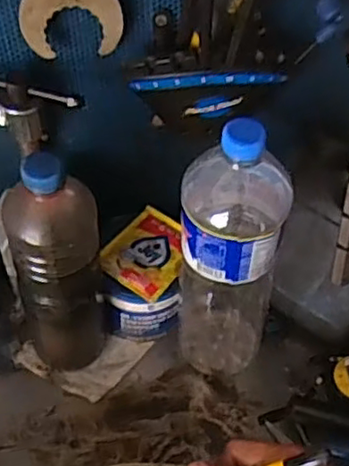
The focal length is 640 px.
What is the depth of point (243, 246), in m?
0.537
